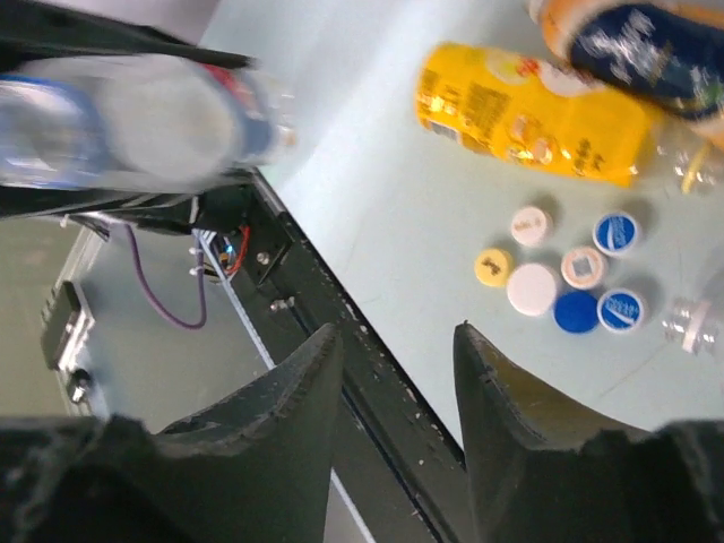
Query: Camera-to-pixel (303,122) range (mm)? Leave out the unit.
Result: 540
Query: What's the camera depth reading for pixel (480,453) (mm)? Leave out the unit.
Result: 108
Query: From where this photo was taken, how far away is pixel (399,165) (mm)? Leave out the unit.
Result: 451
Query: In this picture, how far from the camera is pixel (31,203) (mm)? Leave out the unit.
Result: 232
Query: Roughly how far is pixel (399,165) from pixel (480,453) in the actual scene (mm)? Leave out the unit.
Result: 370
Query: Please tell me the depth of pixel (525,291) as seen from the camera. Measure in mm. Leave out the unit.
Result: 354
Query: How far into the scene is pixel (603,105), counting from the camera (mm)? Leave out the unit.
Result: 295
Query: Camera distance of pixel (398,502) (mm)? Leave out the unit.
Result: 418
